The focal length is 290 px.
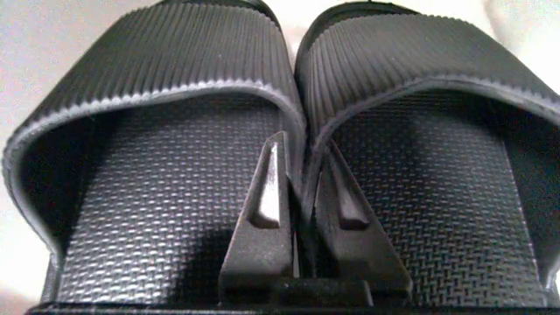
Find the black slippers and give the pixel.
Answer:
(175, 96)

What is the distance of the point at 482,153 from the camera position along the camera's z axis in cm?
15.3

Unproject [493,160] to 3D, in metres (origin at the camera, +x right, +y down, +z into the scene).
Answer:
(0.114, 0.002, 0.151)

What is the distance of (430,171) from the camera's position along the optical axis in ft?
0.486

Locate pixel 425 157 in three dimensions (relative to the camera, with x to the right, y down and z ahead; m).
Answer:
(0.078, 0.000, 0.152)

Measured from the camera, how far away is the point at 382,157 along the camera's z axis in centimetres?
14.9

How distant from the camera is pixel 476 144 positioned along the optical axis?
15.5 cm

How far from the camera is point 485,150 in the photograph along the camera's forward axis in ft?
0.505

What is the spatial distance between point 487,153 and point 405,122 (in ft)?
0.154

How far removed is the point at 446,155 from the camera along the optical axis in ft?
0.502

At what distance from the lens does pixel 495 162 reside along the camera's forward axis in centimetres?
15.1

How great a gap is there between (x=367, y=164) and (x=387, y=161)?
0.011 m

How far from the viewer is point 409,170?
0.481 feet
